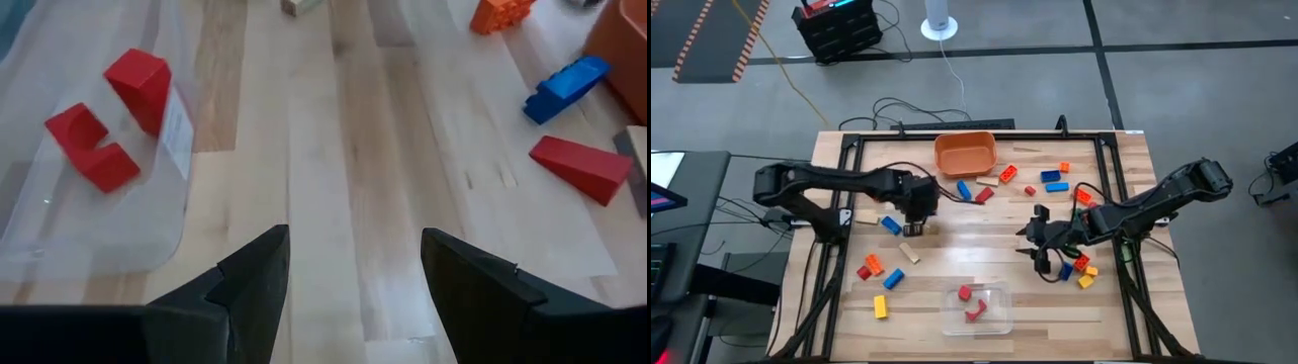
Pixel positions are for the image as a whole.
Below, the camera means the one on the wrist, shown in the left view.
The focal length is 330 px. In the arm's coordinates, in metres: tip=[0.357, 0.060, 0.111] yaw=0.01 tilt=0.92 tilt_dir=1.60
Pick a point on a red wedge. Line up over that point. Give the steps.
Red wedge: at (576, 167)
Spot straight below the gripper: (348, 311)
Error right in the picture: about 0.172 m
Error up in the picture: about 0.099 m
Picture right, in the arm's axes = (cos(yaw), sin(yaw)) = (cos(0.01), sin(0.01)) = (1.000, 0.010)
Picture up, in the arm's axes = (-sin(yaw), cos(yaw)) = (-0.010, 1.000)
Move = error right * picture right + error up * picture up = 0.172 * (1.000, 0.010) + 0.099 * (-0.010, 1.000) = (0.171, 0.101) m
New position = tip + move = (0.357, 0.060) + (0.171, 0.101) = (0.528, 0.161) m
Length of the move = sqrt(0.171^2 + 0.101^2) = 0.199 m
Lined up before moving (within 0.02 m)? 0.199 >= 0.02, so no
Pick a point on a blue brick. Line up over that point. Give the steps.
Blue brick: at (566, 85)
Spot straight below the gripper: (348, 311)
Error right in the picture: about 0.176 m
Error up in the picture: about 0.162 m
Picture right, in the arm's axes = (cos(yaw), sin(yaw)) = (cos(0.01), sin(0.01)) = (1.000, 0.010)
Picture up, in the arm's axes = (-sin(yaw), cos(yaw)) = (-0.010, 1.000)
Move = error right * picture right + error up * picture up = 0.176 * (1.000, 0.010) + 0.162 * (-0.010, 1.000) = (0.174, 0.164) m
New position = tip + move = (0.357, 0.060) + (0.174, 0.164) = (0.531, 0.224) m
Length of the move = sqrt(0.174^2 + 0.164^2) = 0.239 m
Lined up before moving (within 0.02 m)? 0.239 >= 0.02, so no
